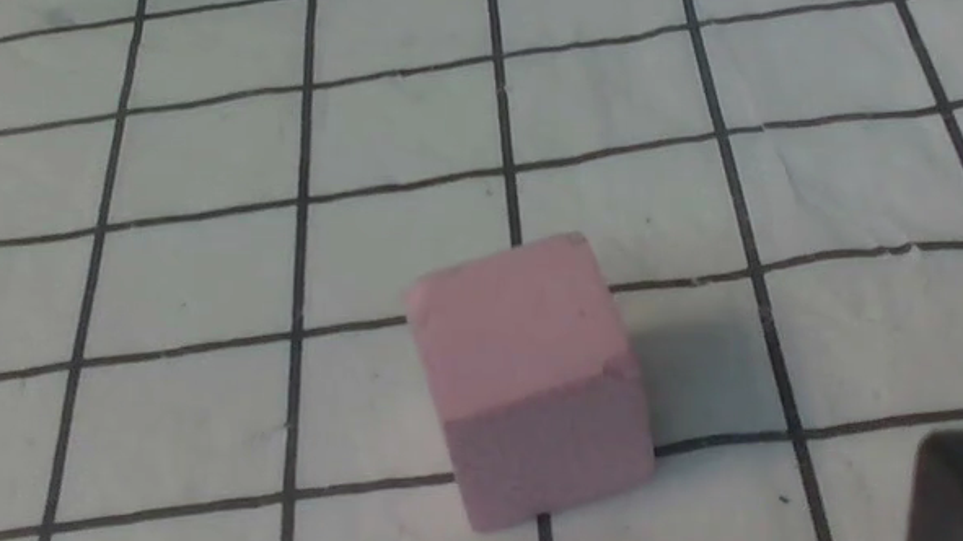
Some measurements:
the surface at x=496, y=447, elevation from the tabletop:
2.5 cm
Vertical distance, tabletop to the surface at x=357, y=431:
0.0 cm
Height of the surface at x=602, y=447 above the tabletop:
1.6 cm
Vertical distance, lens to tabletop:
23.1 cm
